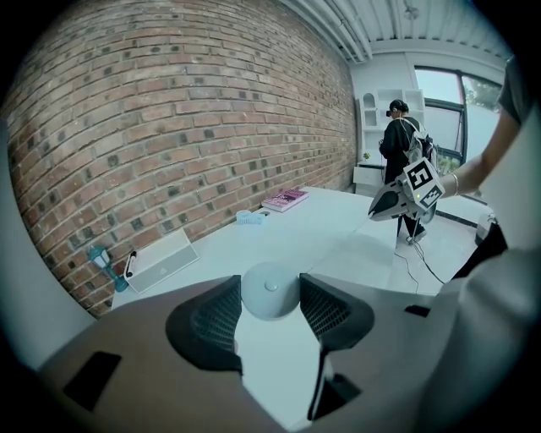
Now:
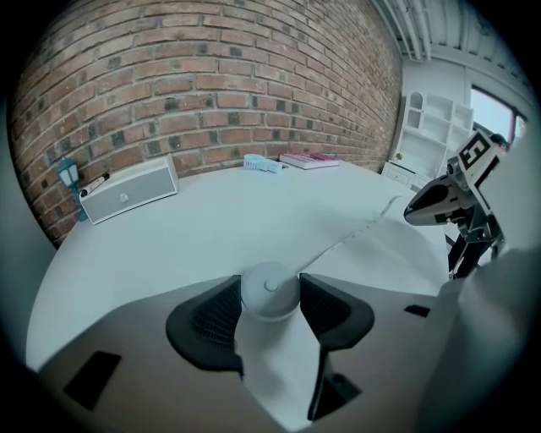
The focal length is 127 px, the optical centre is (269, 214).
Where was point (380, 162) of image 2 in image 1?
[350, 167]
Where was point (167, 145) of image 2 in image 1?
[178, 221]
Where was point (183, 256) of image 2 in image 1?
hidden
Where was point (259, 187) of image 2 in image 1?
[254, 241]
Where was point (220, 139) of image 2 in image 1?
[215, 206]
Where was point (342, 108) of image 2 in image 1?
[302, 143]
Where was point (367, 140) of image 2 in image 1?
[331, 156]
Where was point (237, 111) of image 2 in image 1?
[222, 182]
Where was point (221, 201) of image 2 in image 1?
[233, 259]
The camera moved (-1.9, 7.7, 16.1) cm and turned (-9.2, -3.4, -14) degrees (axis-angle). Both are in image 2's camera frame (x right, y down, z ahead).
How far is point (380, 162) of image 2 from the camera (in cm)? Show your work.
Match in image 1: (350, 167)
Lens distortion: too large to triangulate
Estimated depth ≈ 143.7 cm
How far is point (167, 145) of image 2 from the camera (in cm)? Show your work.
Match in image 1: (178, 221)
Lens distortion: too large to triangulate
Estimated depth ≈ 29.1 cm
